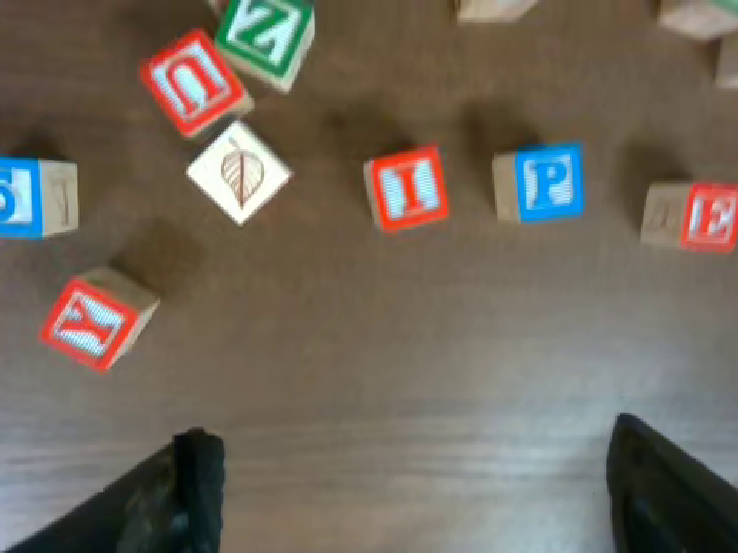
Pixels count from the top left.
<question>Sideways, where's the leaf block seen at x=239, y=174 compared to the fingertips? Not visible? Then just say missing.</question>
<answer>Looks like 6.4 cm left.</answer>
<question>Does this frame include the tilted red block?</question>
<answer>yep</answer>
